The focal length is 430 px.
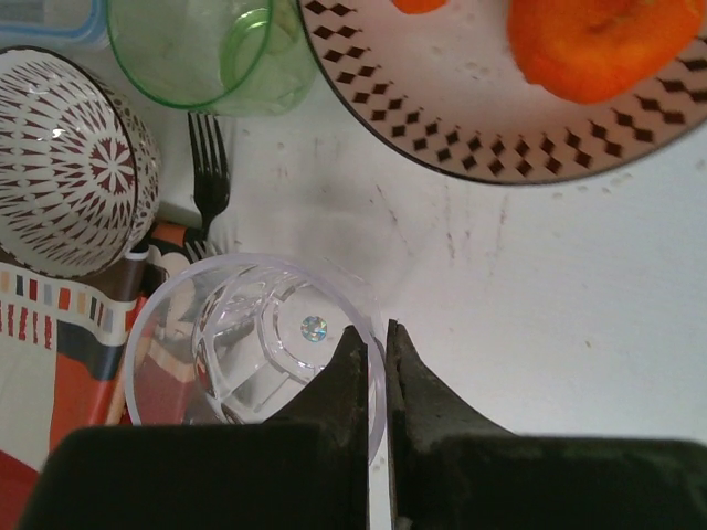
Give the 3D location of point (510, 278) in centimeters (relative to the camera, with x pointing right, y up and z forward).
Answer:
(8.1, -0.6, 22.4)

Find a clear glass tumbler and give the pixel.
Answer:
[210, 321]

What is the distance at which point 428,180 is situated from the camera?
0.743 ft

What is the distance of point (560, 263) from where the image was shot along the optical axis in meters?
0.22

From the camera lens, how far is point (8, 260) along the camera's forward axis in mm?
291

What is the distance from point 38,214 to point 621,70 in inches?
11.82

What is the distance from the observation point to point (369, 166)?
23.3cm

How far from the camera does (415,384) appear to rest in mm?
90

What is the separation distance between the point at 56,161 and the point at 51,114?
0.091 feet

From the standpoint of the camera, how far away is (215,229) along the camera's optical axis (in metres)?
0.26

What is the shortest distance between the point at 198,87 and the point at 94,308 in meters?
0.15

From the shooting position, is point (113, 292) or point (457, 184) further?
point (113, 292)

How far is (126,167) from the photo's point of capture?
252 millimetres

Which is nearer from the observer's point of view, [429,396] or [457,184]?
[429,396]

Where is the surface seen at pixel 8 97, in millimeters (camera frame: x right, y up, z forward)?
(-182, 89, 225)

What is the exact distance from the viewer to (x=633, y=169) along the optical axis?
0.663 feet

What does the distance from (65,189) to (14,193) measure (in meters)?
0.03

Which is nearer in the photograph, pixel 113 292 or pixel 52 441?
pixel 113 292
